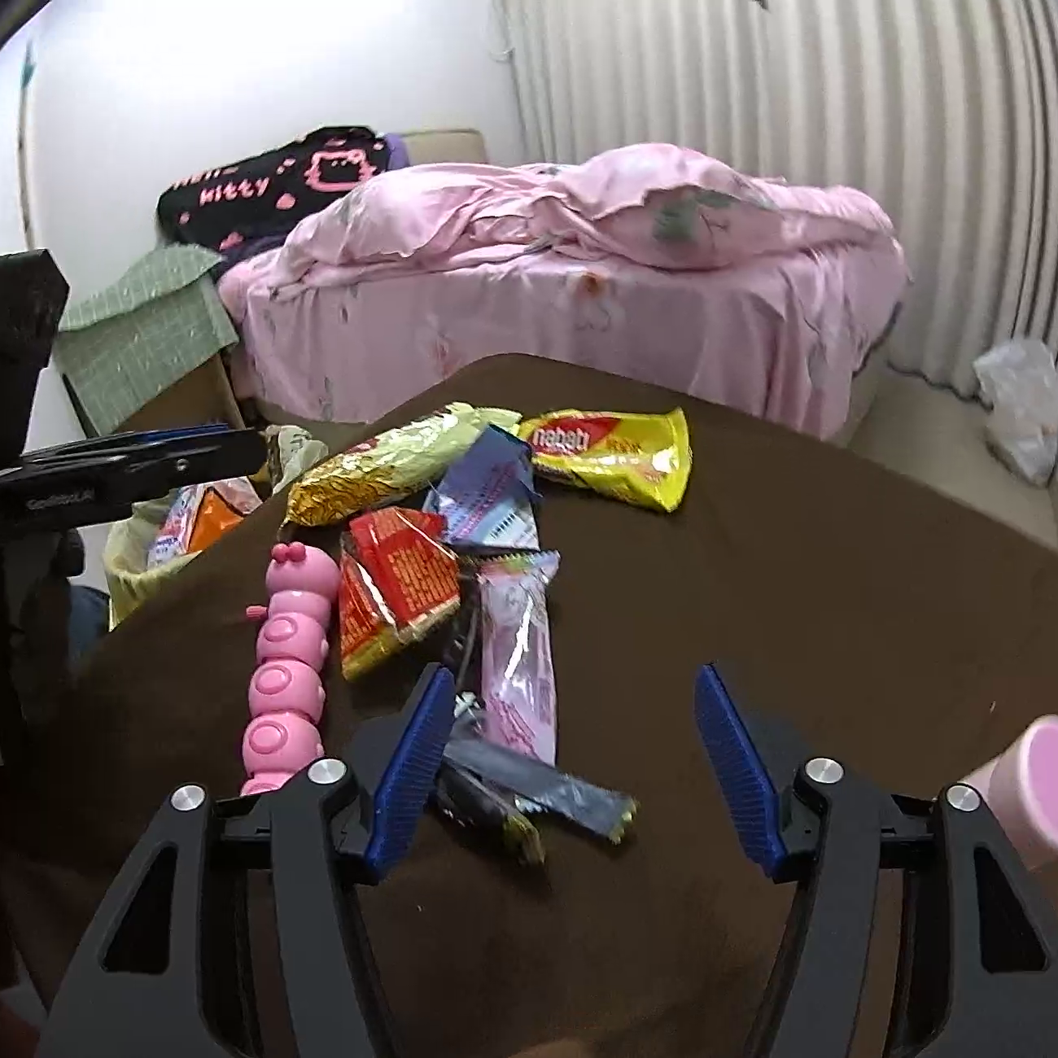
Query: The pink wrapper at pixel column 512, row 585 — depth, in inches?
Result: I'd say 8.2 in.
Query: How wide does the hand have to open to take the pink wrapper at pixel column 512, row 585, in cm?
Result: Somewhere near 2.7 cm.
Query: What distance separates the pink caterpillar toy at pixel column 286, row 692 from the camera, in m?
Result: About 0.165 m.
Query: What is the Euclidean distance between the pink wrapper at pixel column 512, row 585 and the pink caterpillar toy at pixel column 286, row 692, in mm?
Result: ~103 mm
